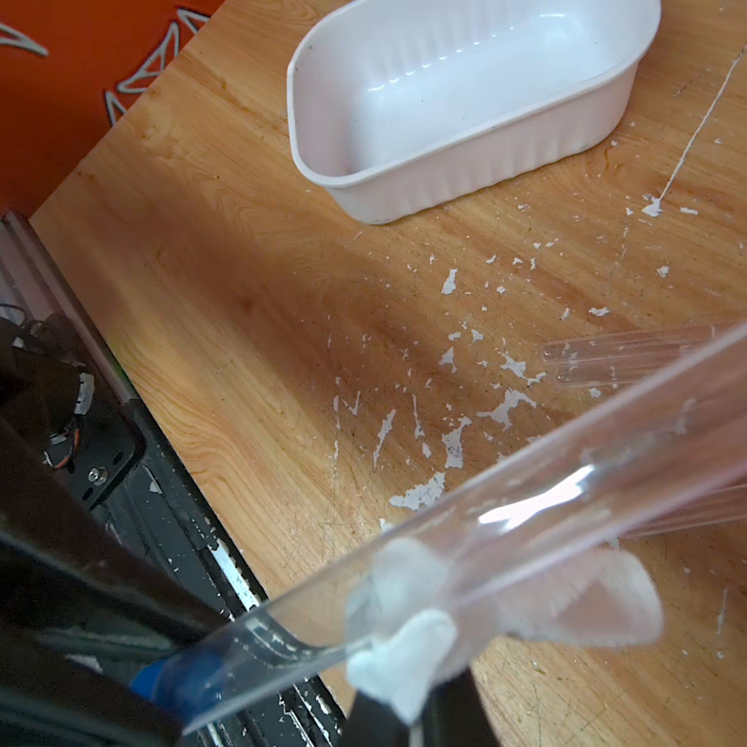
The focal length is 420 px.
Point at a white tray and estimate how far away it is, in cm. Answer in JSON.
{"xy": [444, 94], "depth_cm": 35.7}
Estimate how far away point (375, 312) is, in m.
0.316
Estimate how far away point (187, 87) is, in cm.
48.7
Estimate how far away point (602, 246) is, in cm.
28.0
